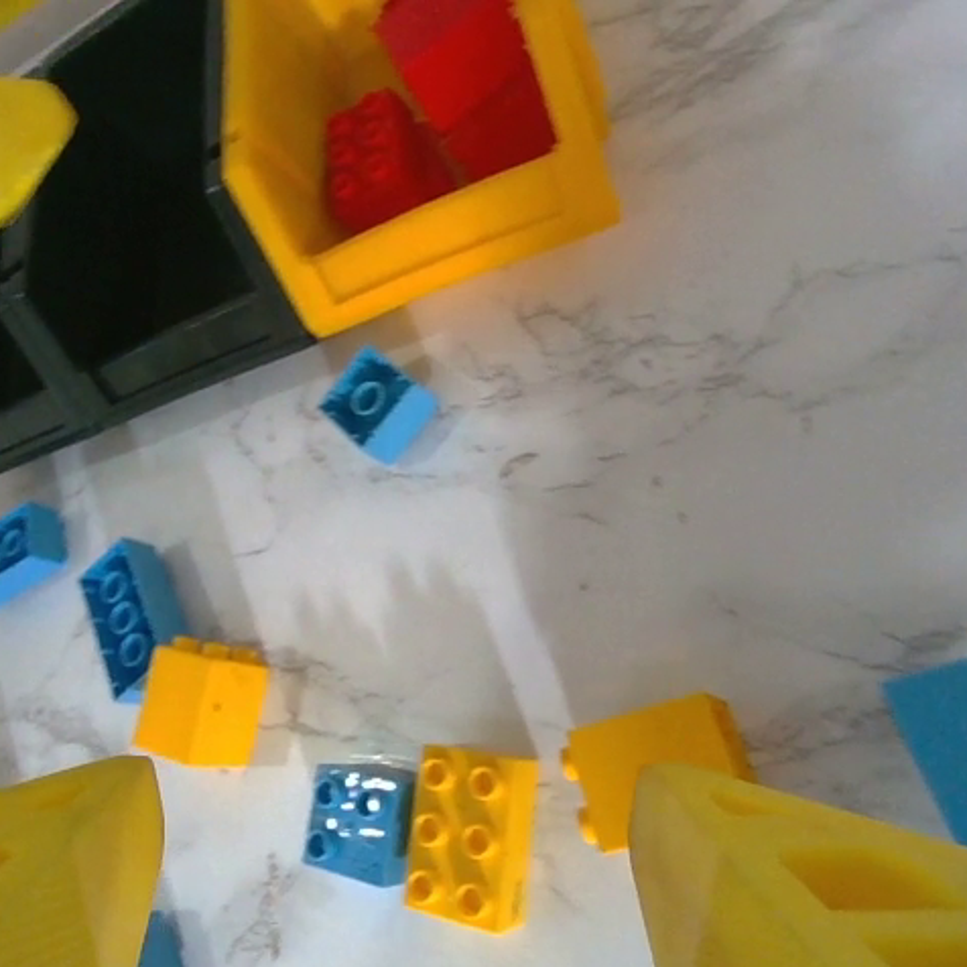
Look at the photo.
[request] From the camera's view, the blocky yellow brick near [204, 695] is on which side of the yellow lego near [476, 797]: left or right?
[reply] Left
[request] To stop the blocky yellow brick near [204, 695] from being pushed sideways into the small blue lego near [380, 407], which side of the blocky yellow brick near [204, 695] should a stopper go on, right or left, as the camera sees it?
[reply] Right
